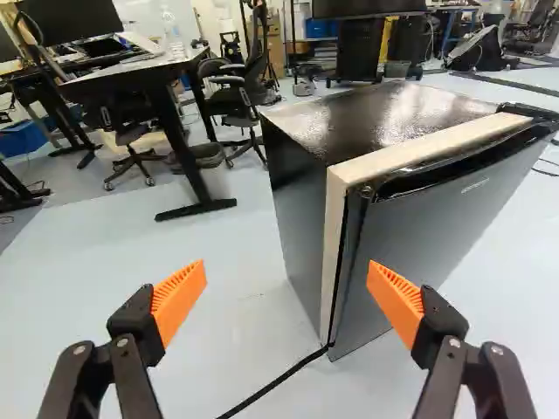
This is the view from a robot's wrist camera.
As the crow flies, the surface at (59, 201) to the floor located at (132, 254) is 1.28 m.
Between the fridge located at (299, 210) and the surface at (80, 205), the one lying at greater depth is the surface at (80, 205).
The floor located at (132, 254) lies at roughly 1.26 m from the camera.
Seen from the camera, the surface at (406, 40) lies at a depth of 3.47 m.
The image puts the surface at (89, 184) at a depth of 1.97 m.
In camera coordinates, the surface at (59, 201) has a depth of 1.81 m.
